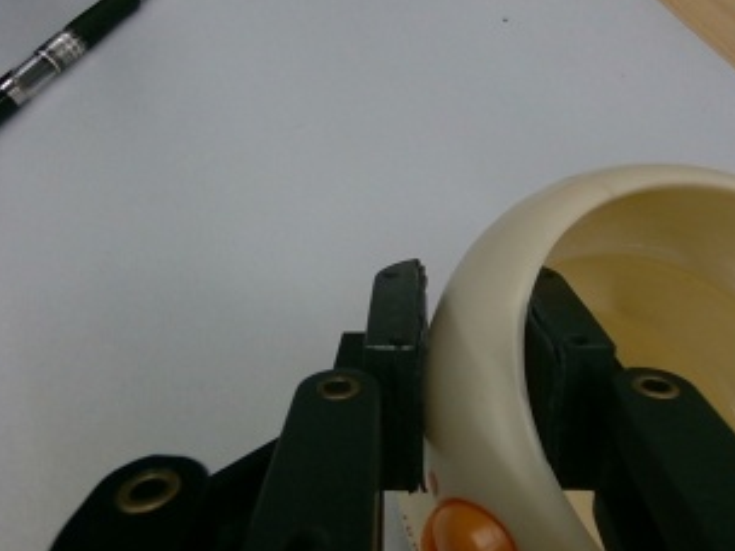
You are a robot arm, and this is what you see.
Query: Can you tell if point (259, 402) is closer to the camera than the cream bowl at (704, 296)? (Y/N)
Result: N
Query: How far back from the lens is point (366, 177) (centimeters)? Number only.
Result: 22.2
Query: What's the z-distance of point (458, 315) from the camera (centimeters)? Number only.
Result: 7.9
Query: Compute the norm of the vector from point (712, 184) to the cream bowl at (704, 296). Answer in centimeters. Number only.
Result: 3.4
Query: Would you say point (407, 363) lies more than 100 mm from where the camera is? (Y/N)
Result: N
